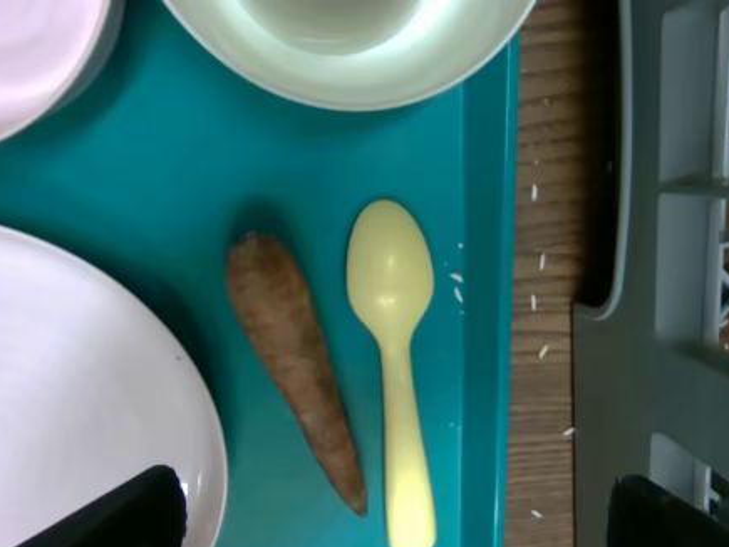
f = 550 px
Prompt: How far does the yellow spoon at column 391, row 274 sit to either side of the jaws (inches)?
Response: 0.1 left

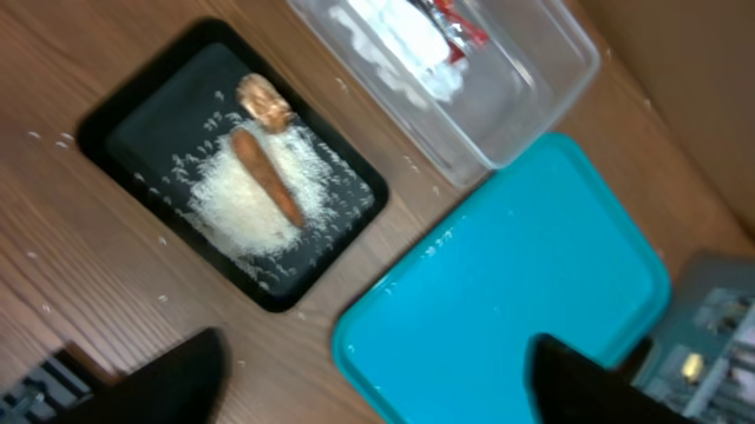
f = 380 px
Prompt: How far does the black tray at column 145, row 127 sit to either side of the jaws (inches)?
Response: 9.5 left

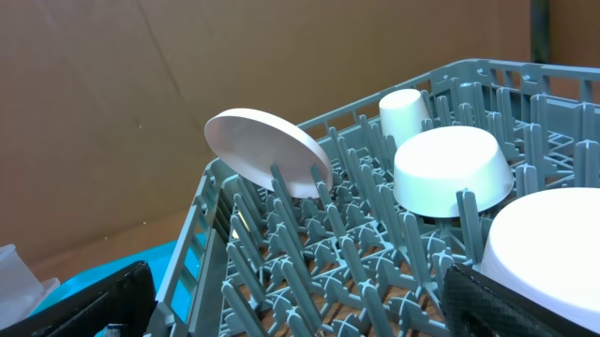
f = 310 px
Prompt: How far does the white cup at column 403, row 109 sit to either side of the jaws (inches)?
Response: 5.4 right

